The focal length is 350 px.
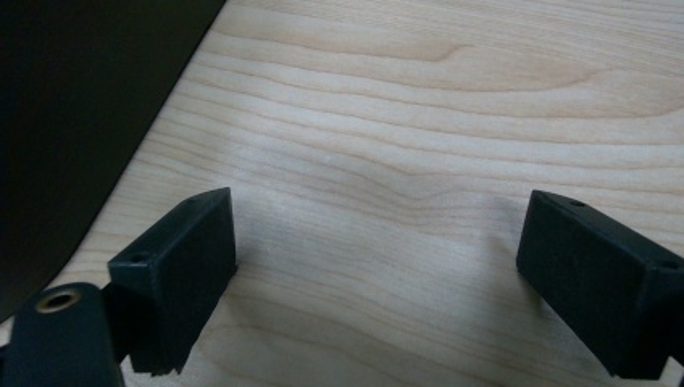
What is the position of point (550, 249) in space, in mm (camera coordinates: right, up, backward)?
(47, -12, -77)

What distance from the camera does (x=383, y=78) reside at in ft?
0.43

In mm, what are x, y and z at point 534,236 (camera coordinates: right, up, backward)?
(46, -10, -82)

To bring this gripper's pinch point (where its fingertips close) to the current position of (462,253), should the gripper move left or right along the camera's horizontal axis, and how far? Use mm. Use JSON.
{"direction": "right", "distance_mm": 26}

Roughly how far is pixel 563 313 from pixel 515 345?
2.1cm

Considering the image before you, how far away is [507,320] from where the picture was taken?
0.09 meters

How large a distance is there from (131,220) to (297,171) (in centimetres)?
5.3

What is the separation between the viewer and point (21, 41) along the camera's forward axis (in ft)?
0.24

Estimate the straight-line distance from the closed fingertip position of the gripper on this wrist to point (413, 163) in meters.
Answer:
0.02

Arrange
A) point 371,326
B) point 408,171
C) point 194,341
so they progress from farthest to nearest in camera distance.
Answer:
point 408,171 > point 371,326 > point 194,341

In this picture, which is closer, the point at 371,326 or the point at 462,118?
the point at 371,326

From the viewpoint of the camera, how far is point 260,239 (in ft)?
0.34

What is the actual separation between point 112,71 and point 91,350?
0.273 feet

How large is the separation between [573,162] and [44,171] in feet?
0.50

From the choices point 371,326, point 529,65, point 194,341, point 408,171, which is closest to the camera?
point 194,341

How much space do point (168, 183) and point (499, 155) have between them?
108 millimetres

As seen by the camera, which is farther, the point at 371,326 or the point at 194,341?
the point at 371,326

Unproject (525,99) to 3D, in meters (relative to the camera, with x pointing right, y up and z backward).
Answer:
(0.067, 0.034, -0.128)

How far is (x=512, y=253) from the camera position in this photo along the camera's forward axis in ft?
0.33

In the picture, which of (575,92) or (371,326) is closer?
(371,326)

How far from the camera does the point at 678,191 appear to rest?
110 mm

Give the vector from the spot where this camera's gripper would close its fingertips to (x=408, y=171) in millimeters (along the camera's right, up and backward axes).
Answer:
(13, 13, -1)

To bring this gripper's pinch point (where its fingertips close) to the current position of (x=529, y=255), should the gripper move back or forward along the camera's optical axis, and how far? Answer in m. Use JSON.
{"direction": "back", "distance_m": 0.027}

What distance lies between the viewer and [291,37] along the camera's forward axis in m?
0.14

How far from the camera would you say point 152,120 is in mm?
122

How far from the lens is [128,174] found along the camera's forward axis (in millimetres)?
114
